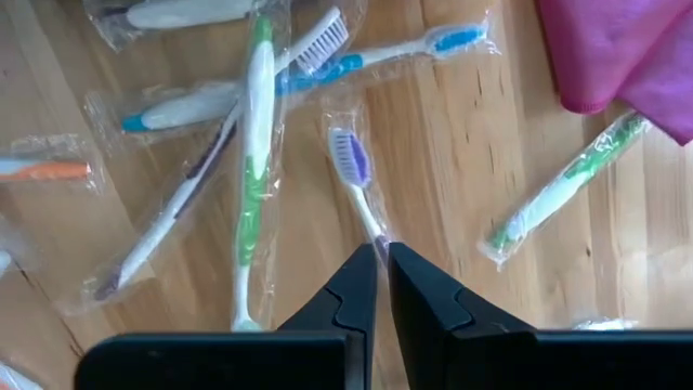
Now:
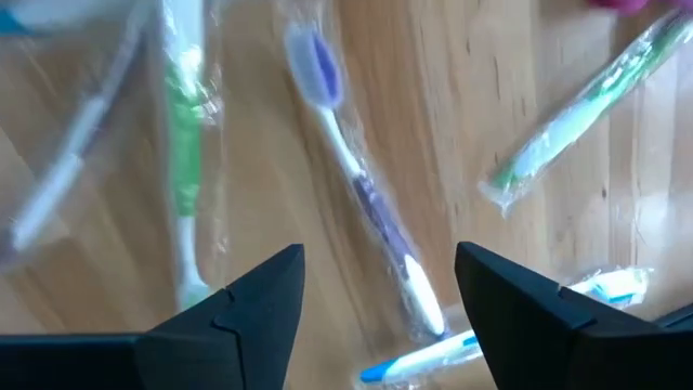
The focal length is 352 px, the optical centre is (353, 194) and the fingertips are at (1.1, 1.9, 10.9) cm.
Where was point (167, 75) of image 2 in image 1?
[244, 164]
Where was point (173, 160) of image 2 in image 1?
[241, 224]
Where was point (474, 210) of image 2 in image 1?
[474, 265]
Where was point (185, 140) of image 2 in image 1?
[252, 209]
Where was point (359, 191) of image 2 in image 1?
[379, 247]
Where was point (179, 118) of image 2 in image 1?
[249, 194]
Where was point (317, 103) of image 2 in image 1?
[351, 183]
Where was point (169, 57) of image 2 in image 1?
[248, 154]
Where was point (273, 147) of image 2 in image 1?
[314, 214]
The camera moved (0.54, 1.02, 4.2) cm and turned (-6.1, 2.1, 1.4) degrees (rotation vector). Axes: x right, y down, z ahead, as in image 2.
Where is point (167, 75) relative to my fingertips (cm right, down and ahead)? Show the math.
In image 1: (244, 164)
Lens distortion: small
With the camera's turn undone = (244, 164) rotated by (6.1, -2.1, -1.4) degrees = (227, 128)
Shift in x = 227 - 167 = 60 px
Pixels from centre = 227 - 353 = -126 px
Depth = (focal length * move right - pixels from centre * move ahead) / shift = (352 * 0.54 - (-126) * 4.2) / 60 = (190.08 - (-529.2)) / 60 = 719.28 / 60 = 12.0 cm
Right of the camera = (x - centre x) * depth / focal length = (167 - 353) * 12.0 / 352 = -6.3 cm
Down from the camera = (y - centre y) * depth / focal length = (75 - 194) * 12.0 / 352 = -4.1 cm
Offset = (right, down, depth) - fingertips = (-6.3, -4.1, 12.0) - (1.1, 1.9, 10.9) = (-7.4, -6.0, 1.1) cm
Between the fingers? no
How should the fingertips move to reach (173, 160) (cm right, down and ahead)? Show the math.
In image 1: (241, 224)
Lens distortion: small
With the camera's turn undone = (241, 224) rotated by (6.1, -2.1, -1.4) degrees = (227, 189)
Shift in x = 227 - 173 = 54 px
Pixels from centre = 227 - 353 = -126 px
Depth = (focal length * move right - pixels from centre * move ahead) / shift = (352 * 0.54 - (-126) * 4.2) / 54 = (190.08 - (-529.2)) / 54 = 719.28 / 54 = 13.3 cm
Right of the camera = (x - centre x) * depth / focal length = (173 - 353) * 13.3 / 352 = -6.8 cm
Down from the camera = (y - centre y) * depth / focal length = (160 - 194) * 13.3 / 352 = -1.3 cm
Offset = (right, down, depth) - fingertips = (-6.8, -1.3, 13.3) - (1.1, 1.9, 10.9) = (-7.9, -3.2, 2.4) cm
Between the fingers? no
